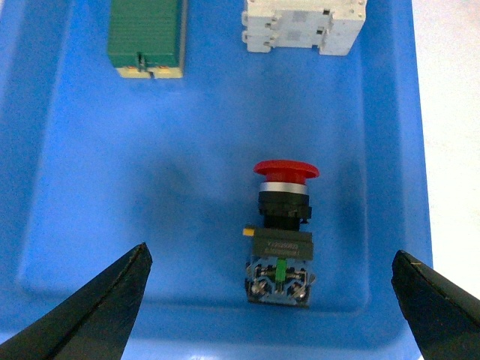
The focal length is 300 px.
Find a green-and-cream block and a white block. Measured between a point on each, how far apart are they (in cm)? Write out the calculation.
Green-and-cream block: at (146, 37), depth: about 18.4 cm
White block: at (303, 27), depth: about 19.4 cm
Difference in the image plane: about 10.0 cm
Depth difference = 19.4 - 18.4 = 1.0 cm
Total distance = sqrt(difference in the image plane^2 + depth difference^2) = sqrt(10.0^2 + 1.0^2) = 10.0 cm
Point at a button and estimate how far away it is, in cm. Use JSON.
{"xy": [281, 226], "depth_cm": 15.8}
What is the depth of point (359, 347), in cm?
14.9
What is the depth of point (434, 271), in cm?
8.7
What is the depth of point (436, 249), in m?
0.189
